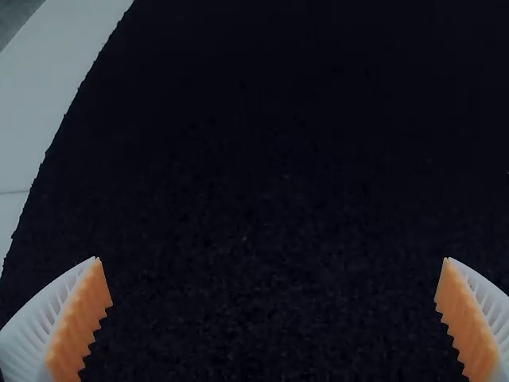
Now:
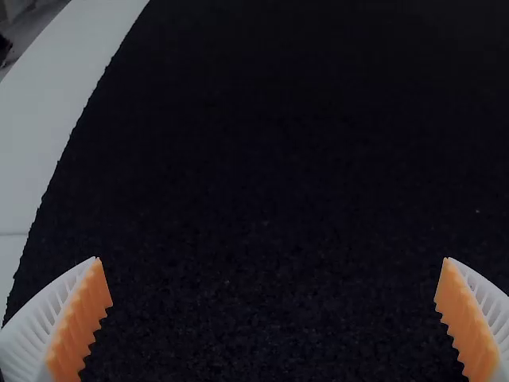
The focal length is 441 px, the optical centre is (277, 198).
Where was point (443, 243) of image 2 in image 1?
[475, 204]
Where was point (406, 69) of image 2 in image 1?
[431, 28]
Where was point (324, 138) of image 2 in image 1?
[349, 90]
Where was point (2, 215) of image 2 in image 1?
[3, 173]
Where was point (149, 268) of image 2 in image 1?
[159, 224]
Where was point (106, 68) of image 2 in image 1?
[117, 22]
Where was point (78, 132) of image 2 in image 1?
[86, 85]
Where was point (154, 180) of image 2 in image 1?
[166, 131]
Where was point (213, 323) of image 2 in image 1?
[228, 284]
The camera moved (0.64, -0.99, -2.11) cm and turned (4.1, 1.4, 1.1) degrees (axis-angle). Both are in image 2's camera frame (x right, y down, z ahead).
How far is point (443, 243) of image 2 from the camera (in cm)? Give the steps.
In image 1: (475, 204)
Lens distortion: too large to triangulate
Estimated depth ≈ 26.0 cm
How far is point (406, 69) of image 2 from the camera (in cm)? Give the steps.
In image 1: (431, 28)
Lens distortion: too large to triangulate
Estimated depth ≈ 40.3 cm
